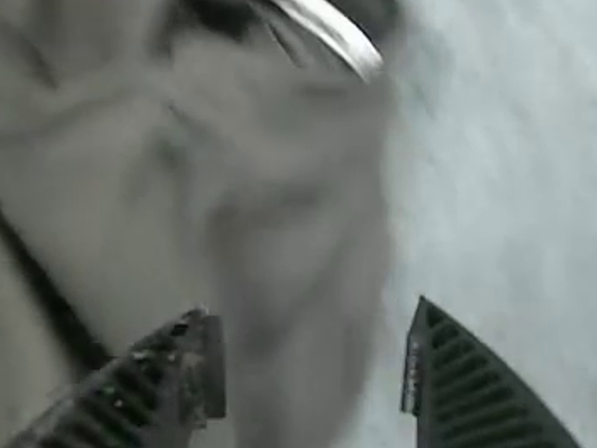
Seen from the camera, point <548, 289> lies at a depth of twenty-four centimetres.
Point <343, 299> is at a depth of twenty-four centimetres.
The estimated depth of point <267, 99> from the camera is twenty-three centimetres.
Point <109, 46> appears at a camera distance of twenty-two centimetres.
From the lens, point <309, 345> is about twenty-four centimetres away.
